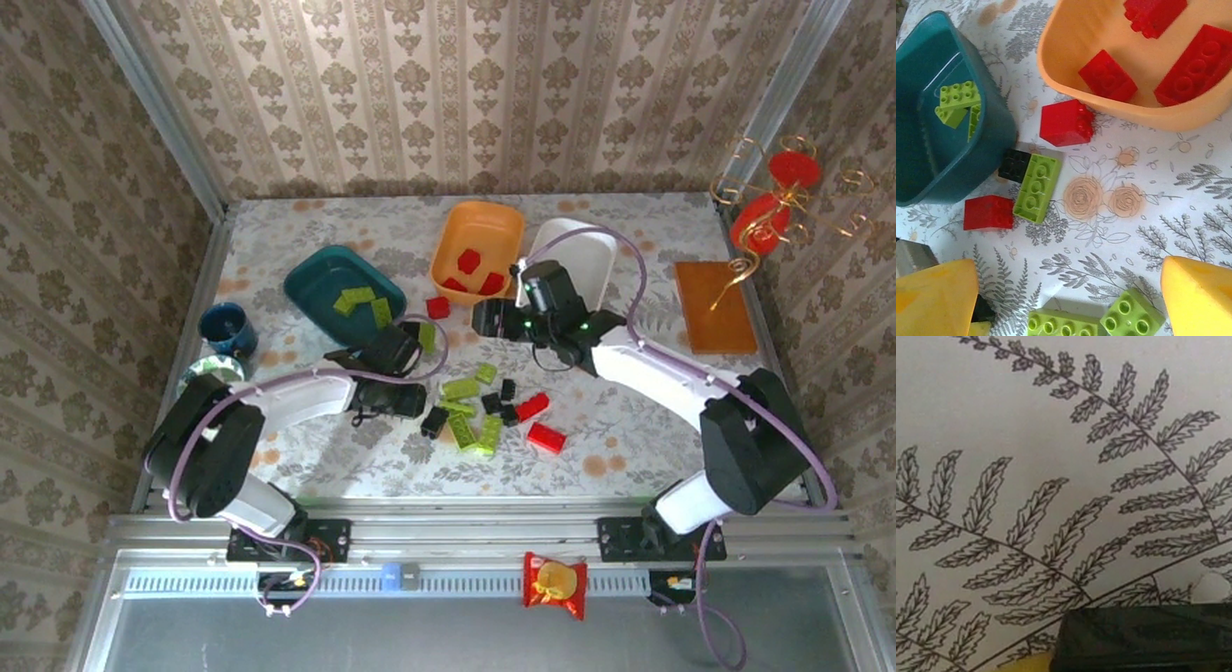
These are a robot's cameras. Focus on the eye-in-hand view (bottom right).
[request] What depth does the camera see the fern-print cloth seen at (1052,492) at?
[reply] 3.8 inches.
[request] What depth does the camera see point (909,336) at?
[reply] 3.6 inches.
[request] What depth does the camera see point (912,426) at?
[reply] 3.7 inches.
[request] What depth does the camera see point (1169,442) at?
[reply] 3.7 inches.
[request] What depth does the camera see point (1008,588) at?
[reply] 3.9 inches.
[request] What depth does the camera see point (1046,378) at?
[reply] 3.6 inches.
